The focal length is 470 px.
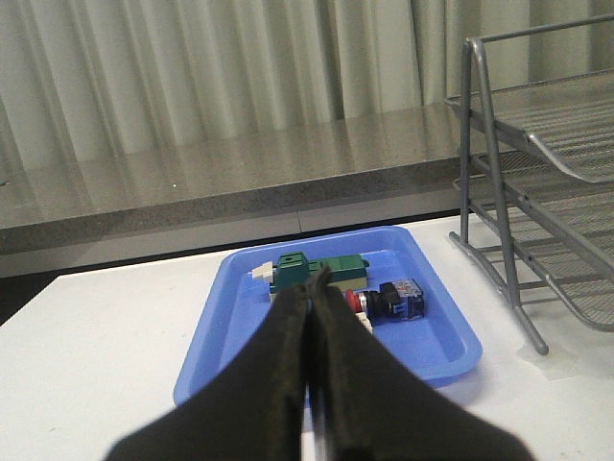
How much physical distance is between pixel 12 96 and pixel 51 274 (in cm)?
67.7

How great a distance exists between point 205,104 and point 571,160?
1.05 m

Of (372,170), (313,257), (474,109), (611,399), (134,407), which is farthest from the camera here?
(372,170)

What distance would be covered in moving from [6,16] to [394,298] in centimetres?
123.7

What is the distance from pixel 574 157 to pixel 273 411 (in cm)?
41.3

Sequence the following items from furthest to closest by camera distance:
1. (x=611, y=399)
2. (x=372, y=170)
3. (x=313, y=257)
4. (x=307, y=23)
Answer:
1. (x=307, y=23)
2. (x=372, y=170)
3. (x=313, y=257)
4. (x=611, y=399)

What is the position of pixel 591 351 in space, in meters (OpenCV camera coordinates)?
(0.241, 0.120, 0.402)

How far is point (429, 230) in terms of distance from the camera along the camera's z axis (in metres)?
0.70

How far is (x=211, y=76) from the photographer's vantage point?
4.044 feet

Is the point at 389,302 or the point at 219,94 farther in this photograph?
the point at 219,94

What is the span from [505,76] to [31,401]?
1210 millimetres

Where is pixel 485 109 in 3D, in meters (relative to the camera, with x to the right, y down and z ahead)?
(0.167, -0.093, 0.443)

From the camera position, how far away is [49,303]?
0.69 m

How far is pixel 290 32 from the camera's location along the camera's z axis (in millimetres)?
1219

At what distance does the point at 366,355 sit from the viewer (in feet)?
0.27

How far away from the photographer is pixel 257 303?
0.57 metres

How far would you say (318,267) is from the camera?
57.3cm

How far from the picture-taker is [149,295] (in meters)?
0.66

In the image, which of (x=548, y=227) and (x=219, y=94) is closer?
(x=548, y=227)

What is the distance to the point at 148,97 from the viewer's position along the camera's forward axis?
1.28 metres

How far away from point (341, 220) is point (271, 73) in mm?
604

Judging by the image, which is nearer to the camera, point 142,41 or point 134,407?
point 134,407

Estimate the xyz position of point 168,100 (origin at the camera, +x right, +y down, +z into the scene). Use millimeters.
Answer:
(-367, -286, 1244)
